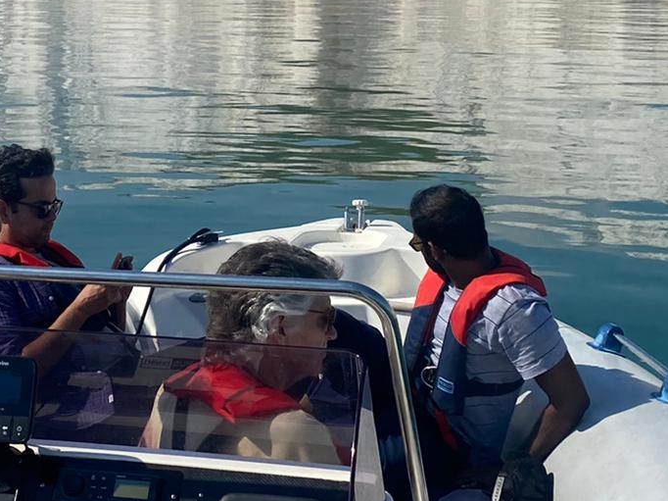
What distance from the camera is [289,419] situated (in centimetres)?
219

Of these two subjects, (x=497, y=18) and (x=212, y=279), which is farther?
(x=497, y=18)

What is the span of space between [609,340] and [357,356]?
8.52 feet

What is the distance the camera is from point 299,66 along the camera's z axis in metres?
17.9

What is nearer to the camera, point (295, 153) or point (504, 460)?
point (504, 460)

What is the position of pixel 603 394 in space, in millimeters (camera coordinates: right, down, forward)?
(833, 443, 4152)

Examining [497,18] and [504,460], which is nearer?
[504,460]

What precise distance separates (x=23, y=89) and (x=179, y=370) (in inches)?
524

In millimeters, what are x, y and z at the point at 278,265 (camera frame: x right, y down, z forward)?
(-117, 30, 2693)

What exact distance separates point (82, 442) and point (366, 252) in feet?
10.1

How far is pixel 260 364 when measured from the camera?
2.22 metres

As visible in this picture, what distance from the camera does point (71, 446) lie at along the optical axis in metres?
2.17

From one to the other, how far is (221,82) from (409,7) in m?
15.6

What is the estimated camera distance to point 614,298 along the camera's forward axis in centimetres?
747

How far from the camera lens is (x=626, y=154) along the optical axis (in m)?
11.5

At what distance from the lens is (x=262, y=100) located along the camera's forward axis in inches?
566

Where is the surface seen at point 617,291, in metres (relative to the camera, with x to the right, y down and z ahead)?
(1.61, 0.23, 7.59)

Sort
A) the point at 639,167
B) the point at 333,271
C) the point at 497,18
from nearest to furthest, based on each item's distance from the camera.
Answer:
1. the point at 333,271
2. the point at 639,167
3. the point at 497,18

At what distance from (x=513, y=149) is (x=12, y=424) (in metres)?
9.87

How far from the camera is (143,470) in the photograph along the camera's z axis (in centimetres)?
213

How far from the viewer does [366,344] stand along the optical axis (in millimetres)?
3336

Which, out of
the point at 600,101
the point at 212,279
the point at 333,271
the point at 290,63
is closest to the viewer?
the point at 212,279

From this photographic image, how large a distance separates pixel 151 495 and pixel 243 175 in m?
8.41
